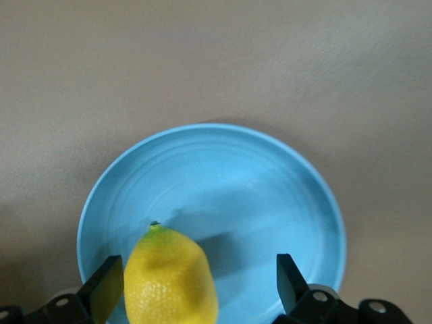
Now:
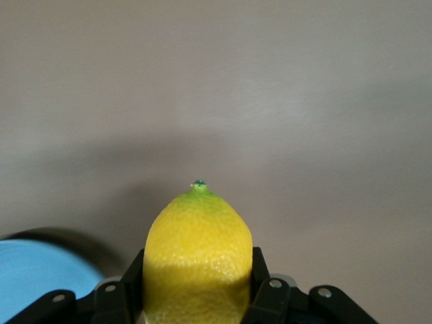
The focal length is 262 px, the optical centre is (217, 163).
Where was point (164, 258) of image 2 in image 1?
moved
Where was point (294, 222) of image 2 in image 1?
out of view
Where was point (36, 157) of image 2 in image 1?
[211, 13]
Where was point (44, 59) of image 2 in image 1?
out of view
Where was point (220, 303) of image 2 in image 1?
moved
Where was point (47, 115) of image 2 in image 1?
out of view
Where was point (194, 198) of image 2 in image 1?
moved
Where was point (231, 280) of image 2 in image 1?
moved
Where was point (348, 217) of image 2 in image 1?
out of view
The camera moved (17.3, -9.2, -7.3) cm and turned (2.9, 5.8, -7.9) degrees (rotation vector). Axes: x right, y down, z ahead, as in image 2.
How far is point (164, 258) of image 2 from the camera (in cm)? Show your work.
Match in image 1: it moved, so can't triangulate
Depth by eye ≈ 11.5 cm
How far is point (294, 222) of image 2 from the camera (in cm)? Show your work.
Match in image 1: out of view, so can't triangulate
Depth by eye ≈ 28.5 cm
